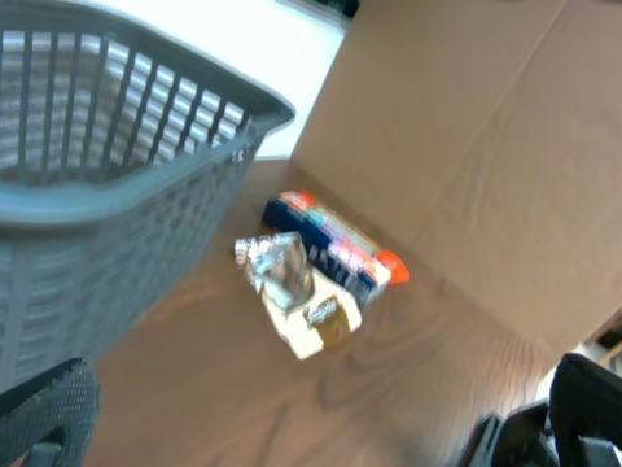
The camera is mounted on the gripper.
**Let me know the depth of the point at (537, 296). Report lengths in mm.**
901

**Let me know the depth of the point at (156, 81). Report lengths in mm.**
552

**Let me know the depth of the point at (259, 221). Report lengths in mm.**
833

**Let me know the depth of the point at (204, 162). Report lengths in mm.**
311

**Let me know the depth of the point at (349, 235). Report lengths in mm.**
854

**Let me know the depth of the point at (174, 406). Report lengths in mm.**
435

